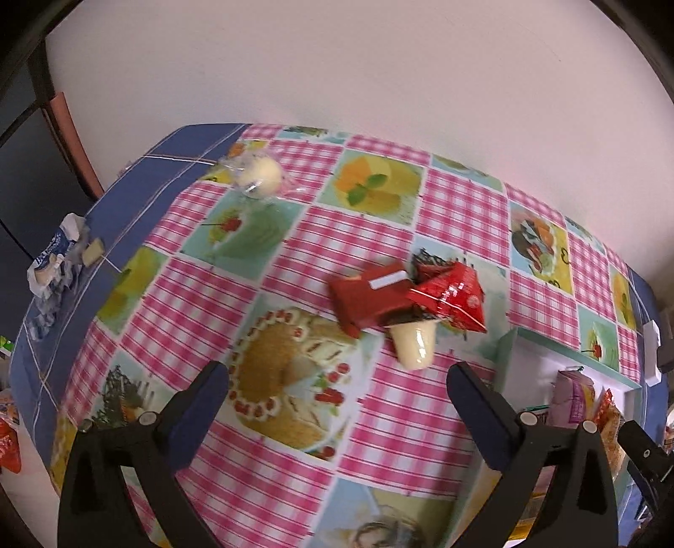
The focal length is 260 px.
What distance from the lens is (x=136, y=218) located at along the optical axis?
0.297 meters

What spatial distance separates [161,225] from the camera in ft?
0.924

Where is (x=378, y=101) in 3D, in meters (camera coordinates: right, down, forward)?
(0.063, -0.280, 0.307)

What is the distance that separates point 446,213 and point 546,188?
0.698 feet

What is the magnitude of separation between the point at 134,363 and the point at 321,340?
194mm

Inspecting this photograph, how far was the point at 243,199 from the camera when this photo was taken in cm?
30.2

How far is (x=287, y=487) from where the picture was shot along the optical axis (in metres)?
0.154

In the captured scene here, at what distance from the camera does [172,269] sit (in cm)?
25.0

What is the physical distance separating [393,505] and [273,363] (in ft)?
0.511

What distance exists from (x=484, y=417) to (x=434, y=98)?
0.379 m

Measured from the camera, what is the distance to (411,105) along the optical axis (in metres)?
0.292

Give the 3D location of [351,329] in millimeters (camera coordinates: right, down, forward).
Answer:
(13, 32, 207)

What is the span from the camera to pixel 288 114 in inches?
14.87

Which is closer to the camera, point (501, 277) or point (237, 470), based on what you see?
point (237, 470)

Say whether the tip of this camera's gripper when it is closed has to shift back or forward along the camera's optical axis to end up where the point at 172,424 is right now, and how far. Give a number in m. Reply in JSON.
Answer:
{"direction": "back", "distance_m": 0.070}

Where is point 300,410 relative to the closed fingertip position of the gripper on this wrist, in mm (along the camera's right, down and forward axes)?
(-27, 60, 56)

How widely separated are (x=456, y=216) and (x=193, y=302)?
313 mm

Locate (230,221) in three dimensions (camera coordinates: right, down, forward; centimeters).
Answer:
(-12.5, -8.0, 28.3)

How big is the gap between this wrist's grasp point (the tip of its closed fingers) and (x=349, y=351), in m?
0.083

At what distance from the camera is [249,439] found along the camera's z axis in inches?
6.79

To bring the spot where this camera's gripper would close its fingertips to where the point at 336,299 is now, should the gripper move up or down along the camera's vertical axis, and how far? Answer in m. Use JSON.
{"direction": "up", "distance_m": 0.027}

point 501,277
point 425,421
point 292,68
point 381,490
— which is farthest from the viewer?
point 292,68

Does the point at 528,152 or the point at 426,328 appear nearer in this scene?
the point at 426,328

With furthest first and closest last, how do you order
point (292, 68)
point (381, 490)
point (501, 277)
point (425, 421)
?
point (292, 68) → point (501, 277) → point (425, 421) → point (381, 490)

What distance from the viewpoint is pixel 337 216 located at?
0.286m

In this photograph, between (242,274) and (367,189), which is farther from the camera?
(367,189)
